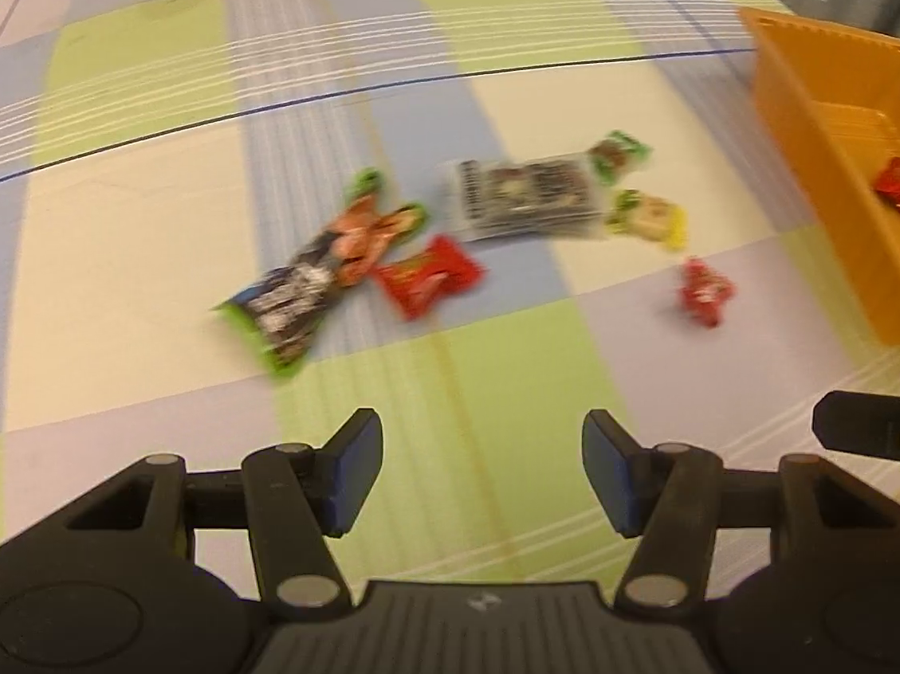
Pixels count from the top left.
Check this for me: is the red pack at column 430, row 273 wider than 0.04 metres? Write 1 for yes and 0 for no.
0
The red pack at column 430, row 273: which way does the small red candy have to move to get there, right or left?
left
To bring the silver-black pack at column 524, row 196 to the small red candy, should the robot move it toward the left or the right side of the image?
right
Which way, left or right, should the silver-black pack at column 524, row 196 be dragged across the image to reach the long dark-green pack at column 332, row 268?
left
